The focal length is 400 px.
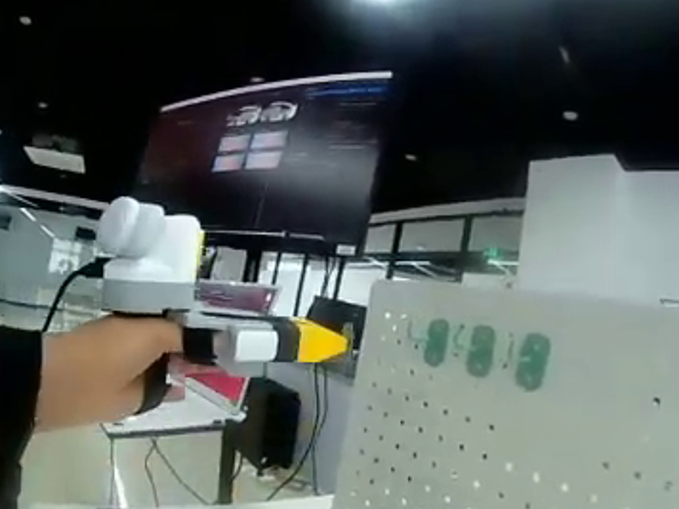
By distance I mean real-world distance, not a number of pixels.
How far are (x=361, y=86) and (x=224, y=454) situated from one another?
805 mm

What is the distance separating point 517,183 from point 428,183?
91.3 centimetres

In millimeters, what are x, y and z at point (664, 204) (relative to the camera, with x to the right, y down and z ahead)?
(2173, -481, 2094)

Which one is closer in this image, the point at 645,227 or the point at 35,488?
the point at 35,488

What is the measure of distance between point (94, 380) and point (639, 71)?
2590mm

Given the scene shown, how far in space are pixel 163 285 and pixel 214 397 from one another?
0.548 m

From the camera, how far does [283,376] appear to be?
282.7 cm

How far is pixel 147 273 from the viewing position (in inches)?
9.31

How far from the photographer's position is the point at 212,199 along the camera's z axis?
0.761 metres

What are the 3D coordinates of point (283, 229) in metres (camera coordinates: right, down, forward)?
(-0.094, -0.043, 0.679)

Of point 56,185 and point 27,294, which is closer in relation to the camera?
point 27,294

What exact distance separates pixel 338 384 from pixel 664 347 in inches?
93.99

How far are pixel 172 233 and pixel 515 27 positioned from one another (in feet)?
7.628

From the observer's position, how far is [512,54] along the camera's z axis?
2056mm

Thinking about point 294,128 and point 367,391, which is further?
point 294,128

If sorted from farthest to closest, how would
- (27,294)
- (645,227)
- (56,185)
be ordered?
(56,185), (27,294), (645,227)

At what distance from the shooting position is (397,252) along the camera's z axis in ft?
16.046

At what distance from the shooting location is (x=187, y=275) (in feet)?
0.810

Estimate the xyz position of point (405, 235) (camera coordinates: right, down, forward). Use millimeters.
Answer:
(785, -240, 4827)

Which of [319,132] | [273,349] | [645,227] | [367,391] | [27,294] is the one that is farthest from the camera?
[27,294]

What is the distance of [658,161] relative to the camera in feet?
7.012

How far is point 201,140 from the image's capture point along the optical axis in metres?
0.820

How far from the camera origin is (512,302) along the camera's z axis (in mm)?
307
